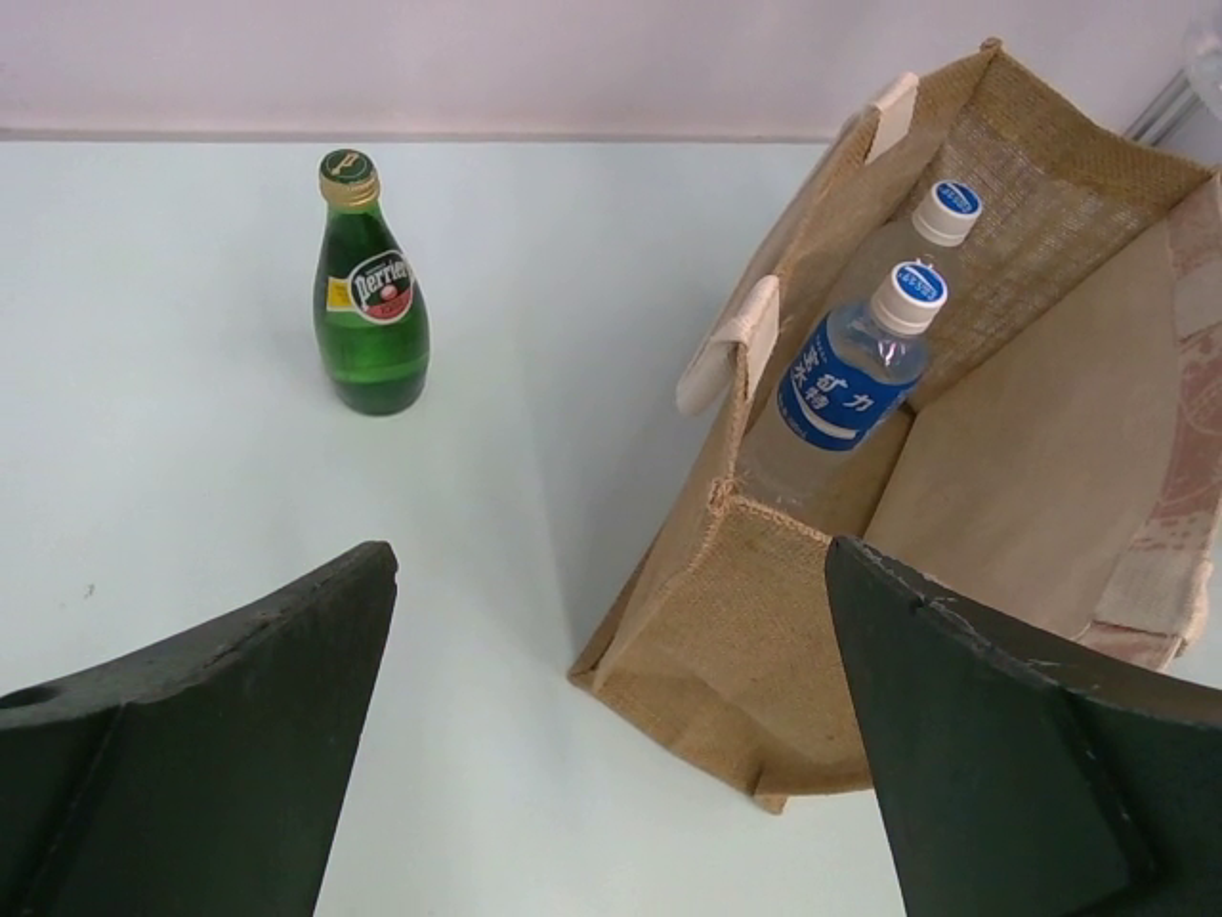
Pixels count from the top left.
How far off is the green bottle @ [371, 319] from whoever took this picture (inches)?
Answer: 17 inches
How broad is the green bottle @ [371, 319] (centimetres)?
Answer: 5 centimetres
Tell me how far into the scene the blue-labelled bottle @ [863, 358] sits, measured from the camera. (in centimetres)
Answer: 38 centimetres
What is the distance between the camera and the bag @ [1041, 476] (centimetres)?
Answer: 40 centimetres
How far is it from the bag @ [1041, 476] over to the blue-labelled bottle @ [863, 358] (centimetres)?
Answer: 12 centimetres
